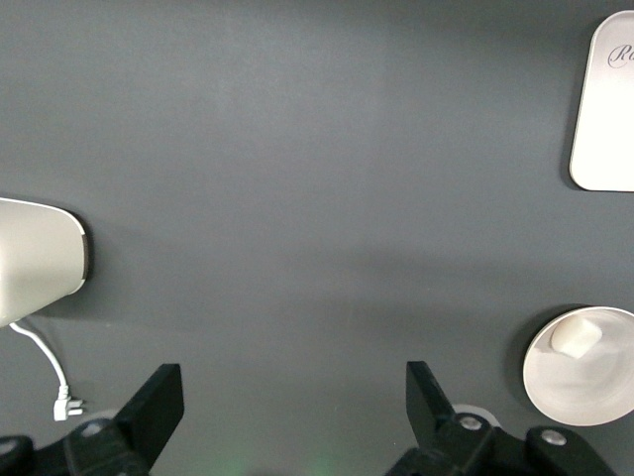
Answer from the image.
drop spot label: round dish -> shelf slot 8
Question: Looking at this photo, what's the depth of the surface at column 327, row 433? (in millimetres)
Answer: 643 millimeters

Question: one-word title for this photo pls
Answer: Tabletop

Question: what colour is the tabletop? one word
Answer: Grey

Question: the depth at the plate at column 594, row 398? (in millimetres)
Answer: 607 millimeters

Question: Identify whichever of the loose plug at column 64, row 406 and the surface at column 612, row 44 lies farther from the camera.
Answer: The loose plug at column 64, row 406

Question: What's the camera depth reading for the surface at column 445, row 300? (in millimetres)
Answer: 581 millimeters

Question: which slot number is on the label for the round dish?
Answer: The label says slot 8.

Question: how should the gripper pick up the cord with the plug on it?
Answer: Grip it by the plug body rather than pulling on the cord.

